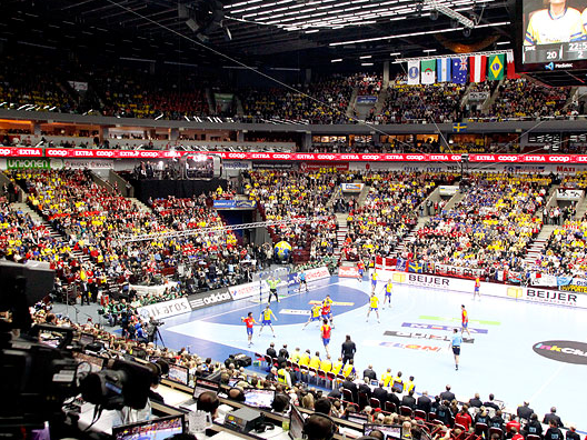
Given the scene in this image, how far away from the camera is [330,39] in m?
43.4

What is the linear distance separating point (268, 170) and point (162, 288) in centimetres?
2621

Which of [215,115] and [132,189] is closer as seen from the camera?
[132,189]

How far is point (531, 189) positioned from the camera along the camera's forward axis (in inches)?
1630

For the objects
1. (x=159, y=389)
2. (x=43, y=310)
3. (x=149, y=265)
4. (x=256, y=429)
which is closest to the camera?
(x=256, y=429)

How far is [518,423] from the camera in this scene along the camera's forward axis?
12199mm

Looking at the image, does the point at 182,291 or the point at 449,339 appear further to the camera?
the point at 182,291

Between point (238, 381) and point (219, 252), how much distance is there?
25077 mm

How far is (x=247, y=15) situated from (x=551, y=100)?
25.7 metres

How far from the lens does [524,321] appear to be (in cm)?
2507

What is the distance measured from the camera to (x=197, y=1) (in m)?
31.1

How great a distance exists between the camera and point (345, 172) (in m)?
53.2

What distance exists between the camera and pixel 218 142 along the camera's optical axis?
53562 millimetres

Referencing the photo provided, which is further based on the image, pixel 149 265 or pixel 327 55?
pixel 327 55

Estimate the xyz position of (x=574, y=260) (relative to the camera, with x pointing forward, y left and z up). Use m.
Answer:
(31.46, -16.32, -2.36)

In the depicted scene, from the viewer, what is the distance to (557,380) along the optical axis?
17424 mm

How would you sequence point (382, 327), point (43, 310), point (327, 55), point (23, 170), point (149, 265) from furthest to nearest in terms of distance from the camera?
point (327, 55) → point (23, 170) → point (149, 265) → point (382, 327) → point (43, 310)

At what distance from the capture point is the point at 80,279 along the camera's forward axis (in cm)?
2662

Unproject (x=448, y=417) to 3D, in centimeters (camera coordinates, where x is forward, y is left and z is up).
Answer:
(1279, -367, -467)

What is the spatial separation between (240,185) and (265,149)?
805 cm

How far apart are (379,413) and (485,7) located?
27.8 m

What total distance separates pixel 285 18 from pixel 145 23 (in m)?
10.6

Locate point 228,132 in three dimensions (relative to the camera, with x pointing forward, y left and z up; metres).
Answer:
(56.71, 6.64, 8.92)
